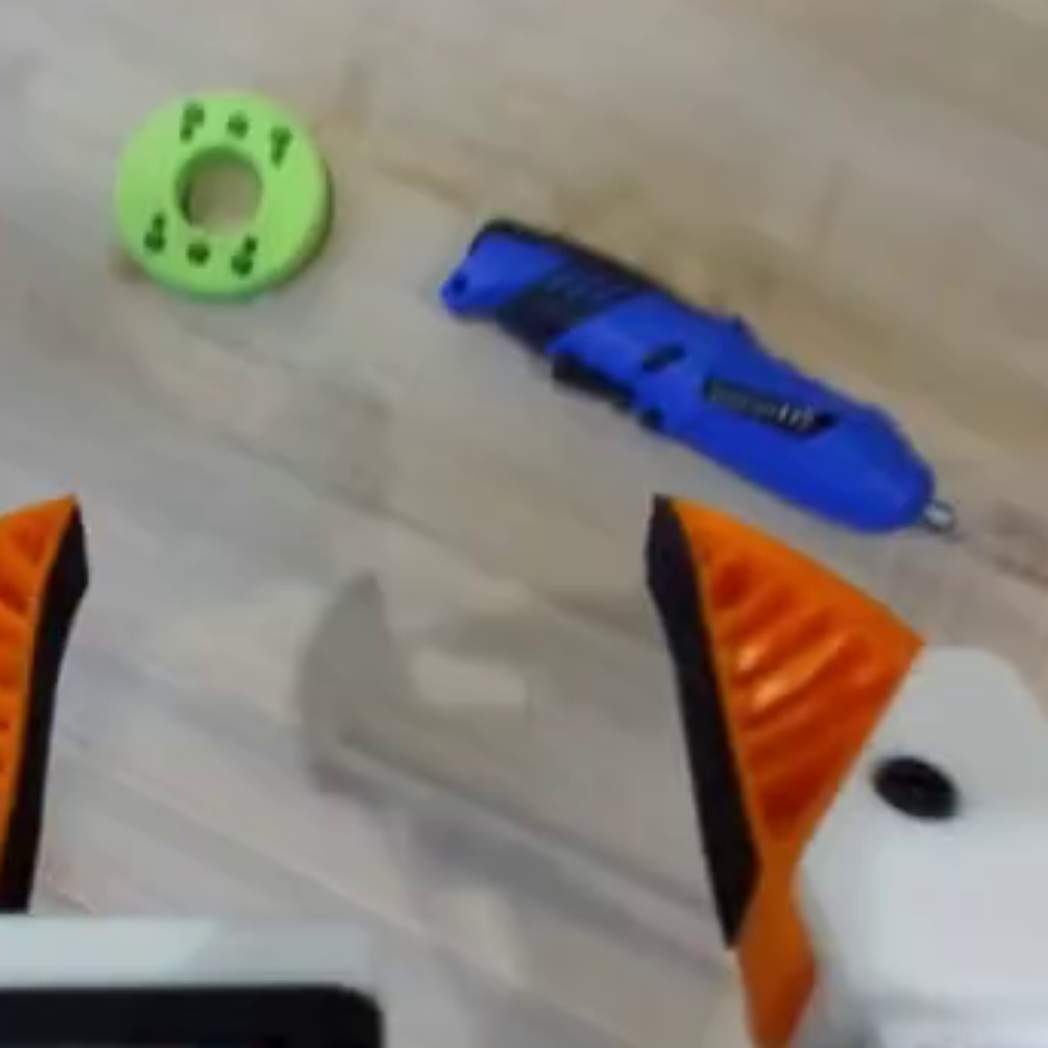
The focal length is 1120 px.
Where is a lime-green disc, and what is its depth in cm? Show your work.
Location: (217, 263)
Edge pixels: (117, 194), (330, 194)
Size in pixels = 330 − 117 = 213 px
True size ≈ 8.9 cm
Distance from the camera = focal length × true size ÷ size in pixels = 1120 × 8.9 ÷ 213 = 46.8 cm
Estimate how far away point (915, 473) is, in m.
0.416
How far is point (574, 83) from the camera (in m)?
0.482
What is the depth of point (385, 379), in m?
0.472
